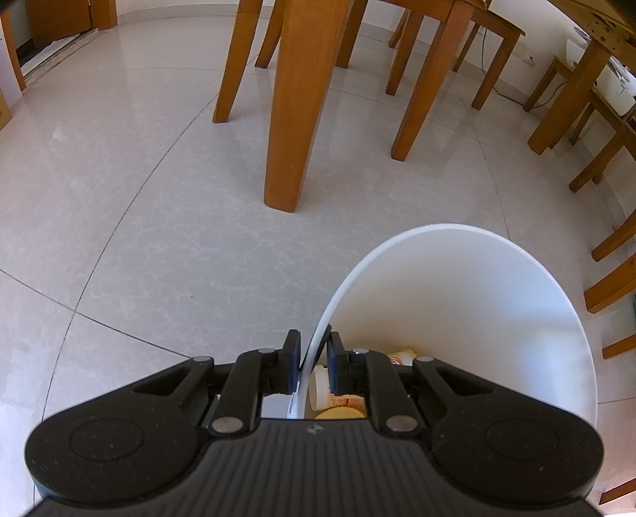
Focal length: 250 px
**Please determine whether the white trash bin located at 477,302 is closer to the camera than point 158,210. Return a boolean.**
true

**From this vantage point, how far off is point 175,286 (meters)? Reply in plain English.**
From where the picture was taken, point 175,286 is about 0.332 meters away.

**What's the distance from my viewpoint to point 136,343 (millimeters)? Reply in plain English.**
The z-distance from the camera to point 136,343 is 284 millimeters.

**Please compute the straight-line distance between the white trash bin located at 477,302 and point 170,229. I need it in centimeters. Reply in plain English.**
As the crow flies, the white trash bin located at 477,302 to point 170,229 is 43.5 centimeters.

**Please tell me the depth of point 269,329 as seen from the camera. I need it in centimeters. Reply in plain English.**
The distance from the camera to point 269,329 is 32.7 centimeters.

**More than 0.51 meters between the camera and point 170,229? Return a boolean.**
false

